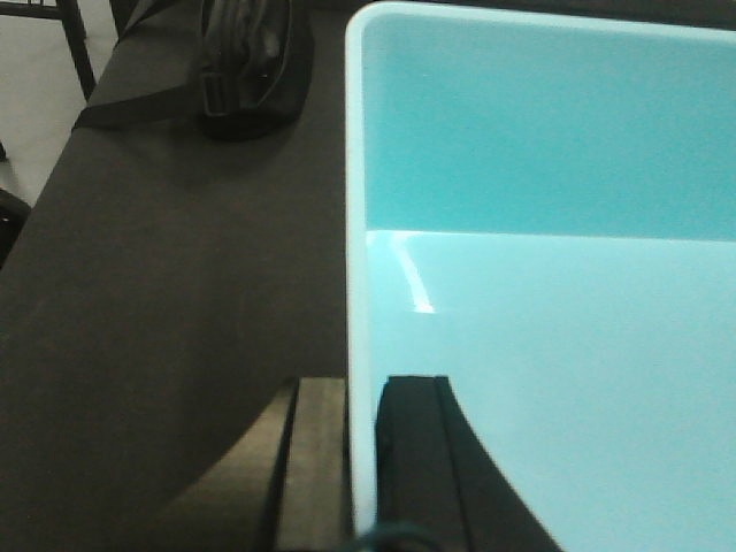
Of point (x=357, y=375) and point (x=178, y=512), the one in front from the camera's view is point (x=178, y=512).
Of point (x=366, y=311) and point (x=316, y=511), the one in front from the camera's view is point (x=316, y=511).
Of point (x=553, y=87) and point (x=588, y=304), the one in front from the camera's view is point (x=553, y=87).
Measured from the camera, point (x=524, y=154) is 206 mm away.
